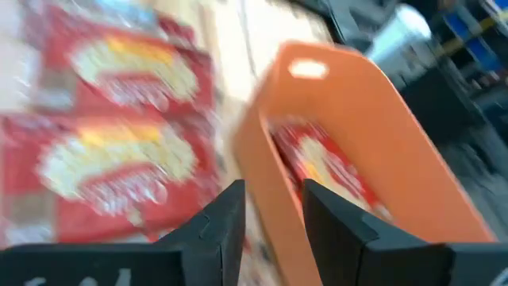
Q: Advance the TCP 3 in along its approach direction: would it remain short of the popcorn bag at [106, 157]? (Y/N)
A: Y
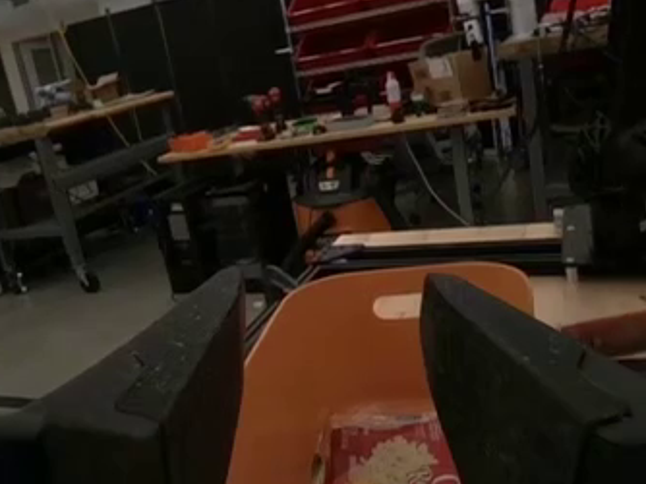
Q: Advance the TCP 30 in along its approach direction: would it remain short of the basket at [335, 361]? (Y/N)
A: N
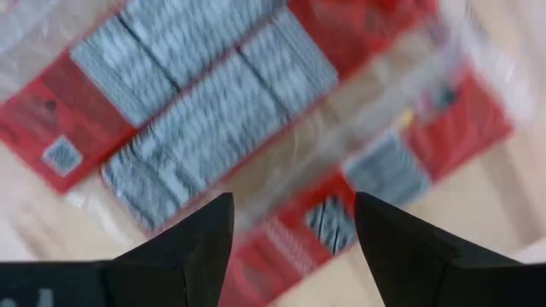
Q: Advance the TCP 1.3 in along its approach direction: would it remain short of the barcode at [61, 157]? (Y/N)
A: N
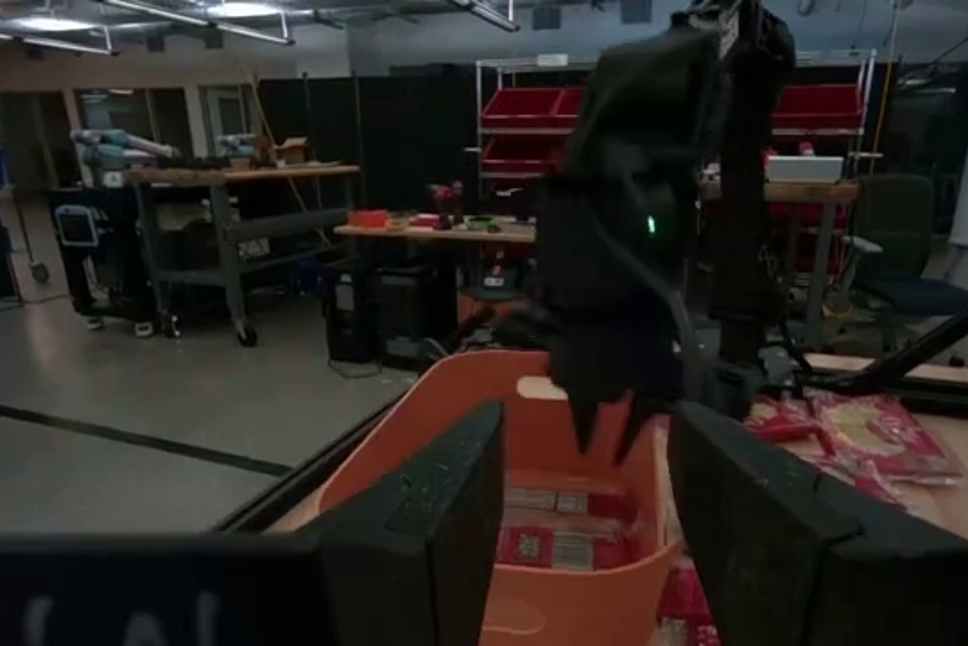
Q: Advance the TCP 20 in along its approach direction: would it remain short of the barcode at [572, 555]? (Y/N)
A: N
